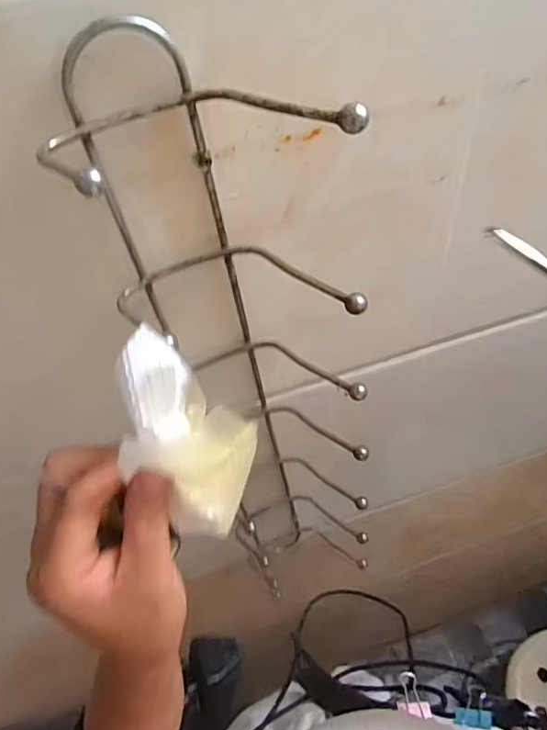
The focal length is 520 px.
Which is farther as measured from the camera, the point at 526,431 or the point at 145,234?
the point at 526,431

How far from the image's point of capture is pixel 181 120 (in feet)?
0.757

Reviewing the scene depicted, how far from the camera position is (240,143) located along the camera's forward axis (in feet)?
0.828

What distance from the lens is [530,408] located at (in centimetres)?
90.6

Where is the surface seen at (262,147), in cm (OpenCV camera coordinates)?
(-0.6, -11.1, 25.8)

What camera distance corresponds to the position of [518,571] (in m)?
1.388

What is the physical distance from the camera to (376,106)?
10.19 inches

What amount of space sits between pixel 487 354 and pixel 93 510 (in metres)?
0.810

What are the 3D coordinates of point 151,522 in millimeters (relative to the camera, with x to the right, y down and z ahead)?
(-54, 70, 235)

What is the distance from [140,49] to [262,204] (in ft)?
0.328

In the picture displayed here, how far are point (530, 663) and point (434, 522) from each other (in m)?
0.441

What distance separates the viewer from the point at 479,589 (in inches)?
54.83

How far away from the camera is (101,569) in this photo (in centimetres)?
23.4

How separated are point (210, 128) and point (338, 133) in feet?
0.224

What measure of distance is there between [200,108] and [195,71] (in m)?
0.017

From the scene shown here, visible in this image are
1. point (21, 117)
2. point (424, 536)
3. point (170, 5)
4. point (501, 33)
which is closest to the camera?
point (170, 5)

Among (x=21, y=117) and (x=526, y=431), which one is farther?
(x=526, y=431)

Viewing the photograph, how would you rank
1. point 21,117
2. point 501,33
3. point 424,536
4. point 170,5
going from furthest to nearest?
point 424,536 → point 501,33 → point 21,117 → point 170,5

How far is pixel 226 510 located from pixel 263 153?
17.5 cm

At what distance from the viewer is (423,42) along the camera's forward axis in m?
0.245

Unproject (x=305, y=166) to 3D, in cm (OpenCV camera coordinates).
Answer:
(1.7, -10.7, 27.3)

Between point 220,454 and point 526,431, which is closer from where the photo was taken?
point 220,454

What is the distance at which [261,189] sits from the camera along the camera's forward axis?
274 mm
